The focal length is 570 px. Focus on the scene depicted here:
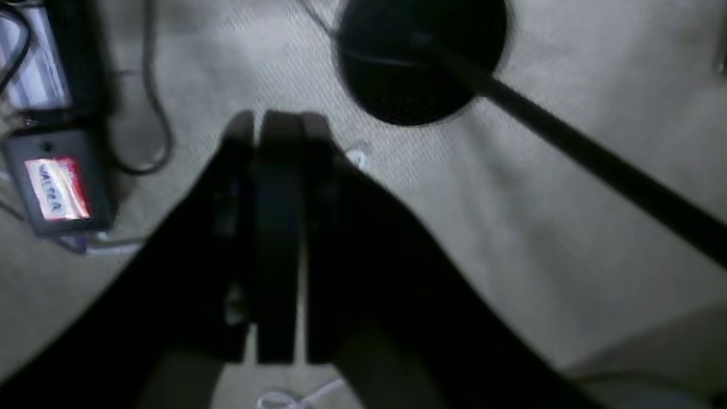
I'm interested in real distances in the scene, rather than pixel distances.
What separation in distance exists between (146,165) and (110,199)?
82 millimetres

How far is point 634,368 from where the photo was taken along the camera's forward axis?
117.4 centimetres

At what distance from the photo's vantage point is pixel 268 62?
68.6cm

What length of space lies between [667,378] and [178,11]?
3.731 feet

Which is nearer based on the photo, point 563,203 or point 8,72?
point 8,72

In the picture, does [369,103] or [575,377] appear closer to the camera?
[369,103]

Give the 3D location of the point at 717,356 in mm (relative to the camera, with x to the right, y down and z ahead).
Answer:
(683, 298, 1216)

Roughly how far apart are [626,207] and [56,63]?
0.838 metres

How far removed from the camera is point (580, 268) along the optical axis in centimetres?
99.8

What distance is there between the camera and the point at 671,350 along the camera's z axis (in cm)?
117.0

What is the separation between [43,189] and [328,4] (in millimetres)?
393

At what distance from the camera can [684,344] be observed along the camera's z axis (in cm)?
117.1

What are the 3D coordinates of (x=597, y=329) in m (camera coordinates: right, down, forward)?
(0.411, 0.224, 1.087)

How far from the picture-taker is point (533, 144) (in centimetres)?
84.7

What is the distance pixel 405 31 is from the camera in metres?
0.693

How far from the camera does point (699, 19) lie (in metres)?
0.812

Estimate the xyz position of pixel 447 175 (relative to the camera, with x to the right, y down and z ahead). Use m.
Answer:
(0.115, -0.041, 0.838)

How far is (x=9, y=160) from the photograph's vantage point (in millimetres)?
589

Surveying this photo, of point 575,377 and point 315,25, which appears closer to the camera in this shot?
point 315,25

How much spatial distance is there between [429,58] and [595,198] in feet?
1.256

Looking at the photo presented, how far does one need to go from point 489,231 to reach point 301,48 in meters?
0.414
